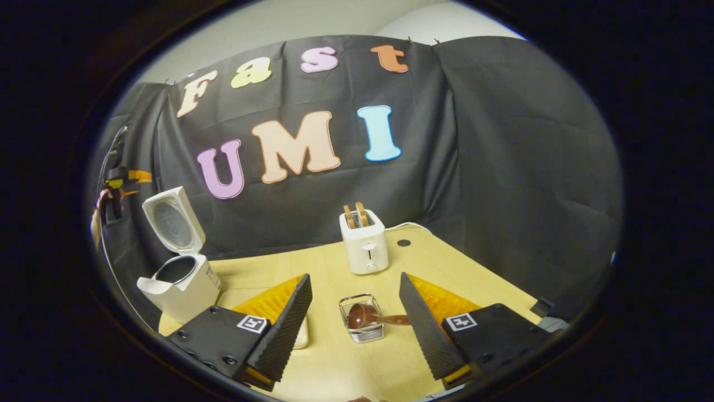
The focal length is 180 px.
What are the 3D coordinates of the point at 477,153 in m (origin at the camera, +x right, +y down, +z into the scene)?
(0.628, -0.312, 0.733)

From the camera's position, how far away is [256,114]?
0.619 metres

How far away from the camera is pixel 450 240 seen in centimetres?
91.8

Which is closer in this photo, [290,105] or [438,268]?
[438,268]

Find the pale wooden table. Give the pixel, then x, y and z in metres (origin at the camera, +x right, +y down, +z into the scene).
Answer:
(474, 273), at (0.359, 0.232, 0.418)

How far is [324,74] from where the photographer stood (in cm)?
64.6

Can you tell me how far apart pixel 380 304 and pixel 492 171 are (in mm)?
827

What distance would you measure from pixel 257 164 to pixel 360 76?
0.712 m

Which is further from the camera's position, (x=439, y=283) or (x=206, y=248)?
(x=206, y=248)

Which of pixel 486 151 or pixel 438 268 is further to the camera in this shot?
pixel 486 151

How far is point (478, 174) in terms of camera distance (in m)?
0.754

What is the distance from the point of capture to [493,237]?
2.347 ft

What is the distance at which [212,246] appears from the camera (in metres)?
0.725

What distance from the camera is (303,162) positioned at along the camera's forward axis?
74.5 centimetres

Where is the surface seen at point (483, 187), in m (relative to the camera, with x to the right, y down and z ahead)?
(0.654, -0.110, 0.744)

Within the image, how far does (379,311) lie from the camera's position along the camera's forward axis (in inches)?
11.12

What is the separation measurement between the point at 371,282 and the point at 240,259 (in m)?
0.602

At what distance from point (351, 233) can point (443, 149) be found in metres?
0.703

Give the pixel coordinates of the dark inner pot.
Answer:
(174,269)
